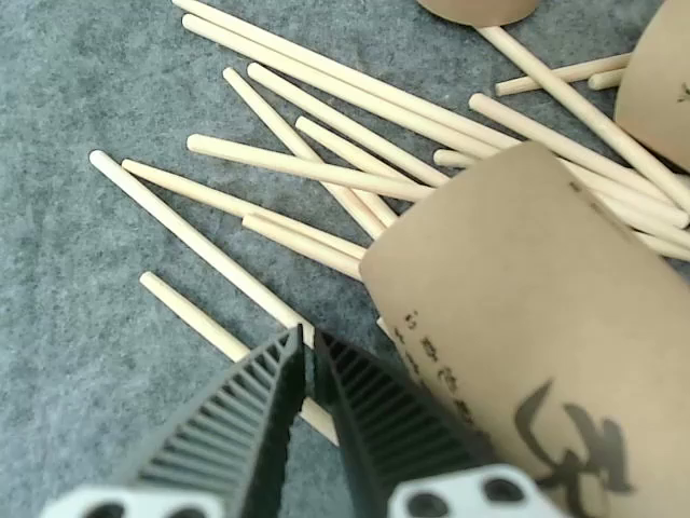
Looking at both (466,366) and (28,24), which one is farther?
(28,24)

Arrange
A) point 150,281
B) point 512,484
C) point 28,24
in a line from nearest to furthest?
point 512,484, point 150,281, point 28,24

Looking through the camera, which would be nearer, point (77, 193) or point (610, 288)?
point (610, 288)

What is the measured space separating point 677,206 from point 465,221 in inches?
3.95

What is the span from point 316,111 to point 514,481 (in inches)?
5.26

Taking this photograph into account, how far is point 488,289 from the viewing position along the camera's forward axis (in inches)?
3.64

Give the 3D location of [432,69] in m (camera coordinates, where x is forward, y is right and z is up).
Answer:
(0.179, 0.033, 0.070)

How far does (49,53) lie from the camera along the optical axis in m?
0.182

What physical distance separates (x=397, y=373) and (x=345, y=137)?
9.4cm

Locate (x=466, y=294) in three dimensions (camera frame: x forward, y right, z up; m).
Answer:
(0.095, 0.024, -0.007)

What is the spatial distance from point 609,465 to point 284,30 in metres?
0.173

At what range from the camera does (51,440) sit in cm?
14.7

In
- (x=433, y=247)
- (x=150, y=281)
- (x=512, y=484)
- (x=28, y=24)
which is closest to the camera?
(x=512, y=484)

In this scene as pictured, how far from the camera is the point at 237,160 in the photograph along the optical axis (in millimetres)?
167

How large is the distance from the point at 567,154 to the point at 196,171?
0.126 m

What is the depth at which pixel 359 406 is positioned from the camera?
9.9cm

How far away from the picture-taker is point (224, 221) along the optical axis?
165 mm

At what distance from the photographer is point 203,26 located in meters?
0.182

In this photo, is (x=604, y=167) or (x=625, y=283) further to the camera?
(x=604, y=167)

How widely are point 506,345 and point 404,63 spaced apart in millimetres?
126

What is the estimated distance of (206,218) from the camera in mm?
165

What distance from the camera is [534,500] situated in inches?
2.84

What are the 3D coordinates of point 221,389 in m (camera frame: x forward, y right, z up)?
(0.103, -0.026, -0.027)
